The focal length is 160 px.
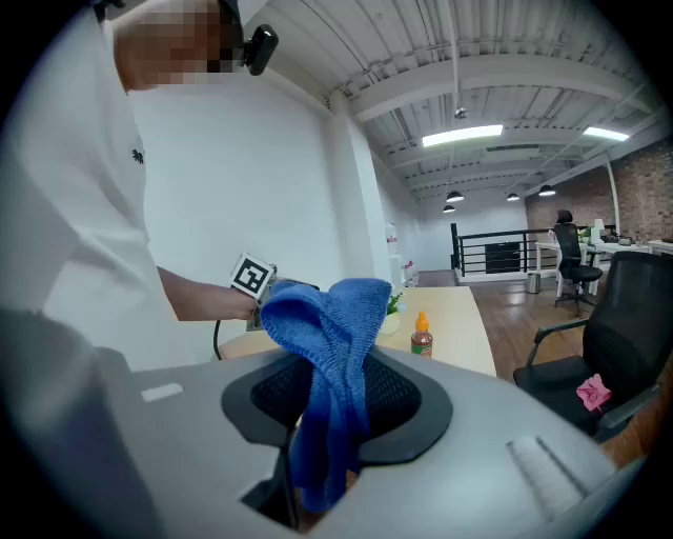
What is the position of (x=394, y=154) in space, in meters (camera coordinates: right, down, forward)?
(1.214, -2.430, 2.927)

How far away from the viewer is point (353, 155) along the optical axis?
1363 mm

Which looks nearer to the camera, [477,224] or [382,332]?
[382,332]

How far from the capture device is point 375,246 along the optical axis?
155.2 centimetres

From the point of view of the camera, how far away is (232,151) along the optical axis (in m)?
0.69

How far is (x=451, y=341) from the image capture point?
427mm

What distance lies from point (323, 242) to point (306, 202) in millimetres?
347

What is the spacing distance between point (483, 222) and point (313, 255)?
239.79 inches

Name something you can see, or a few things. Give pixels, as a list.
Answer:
- blue cloth (332,347)

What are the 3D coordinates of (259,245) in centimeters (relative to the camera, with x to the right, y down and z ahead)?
(-45.4, -11.6, 84.6)

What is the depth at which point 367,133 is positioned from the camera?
2198 millimetres

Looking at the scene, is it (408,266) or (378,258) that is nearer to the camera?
(378,258)

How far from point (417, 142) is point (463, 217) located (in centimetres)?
354.0

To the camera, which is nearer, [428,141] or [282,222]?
[282,222]

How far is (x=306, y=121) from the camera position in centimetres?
118.1

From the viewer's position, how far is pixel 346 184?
145.1 cm

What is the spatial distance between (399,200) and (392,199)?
60.1 cm

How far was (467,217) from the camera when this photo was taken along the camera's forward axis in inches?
177.25
